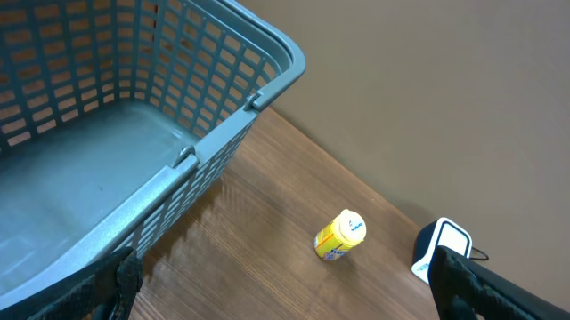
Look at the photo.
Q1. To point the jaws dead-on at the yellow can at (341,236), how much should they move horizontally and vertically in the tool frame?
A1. It's 9.2 centimetres right and 24.8 centimetres down in the gripper's frame.

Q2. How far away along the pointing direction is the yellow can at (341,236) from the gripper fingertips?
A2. 30.0 centimetres more.

